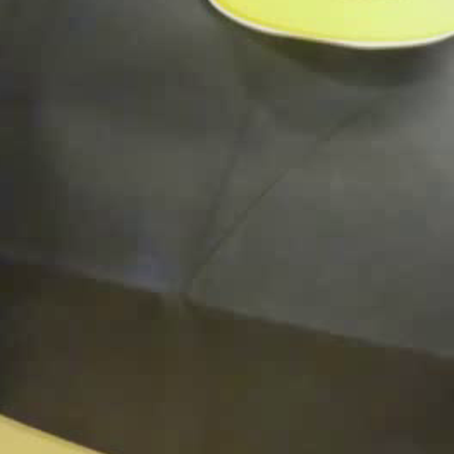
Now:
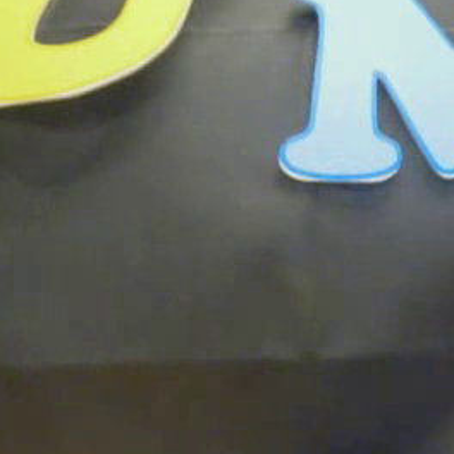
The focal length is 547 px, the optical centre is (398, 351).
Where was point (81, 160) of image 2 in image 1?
[348, 116]
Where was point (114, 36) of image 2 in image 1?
[406, 1]
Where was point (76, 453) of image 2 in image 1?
[253, 418]
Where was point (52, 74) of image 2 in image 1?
[336, 18]
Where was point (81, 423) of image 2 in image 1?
[272, 389]
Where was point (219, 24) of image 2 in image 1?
out of view
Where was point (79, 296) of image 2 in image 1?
[315, 256]
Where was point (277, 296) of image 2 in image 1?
out of view
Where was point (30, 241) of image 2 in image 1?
[271, 183]
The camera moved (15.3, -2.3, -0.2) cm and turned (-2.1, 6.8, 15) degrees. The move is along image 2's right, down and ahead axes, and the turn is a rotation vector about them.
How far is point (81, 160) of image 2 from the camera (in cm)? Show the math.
Same point in image 1: (348, 116)
Lens distortion: too large to triangulate
Depth ≈ 46.0 cm
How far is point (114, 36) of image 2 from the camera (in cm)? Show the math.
Same point in image 1: (406, 1)
Lens distortion: too large to triangulate
Depth ≈ 43.7 cm
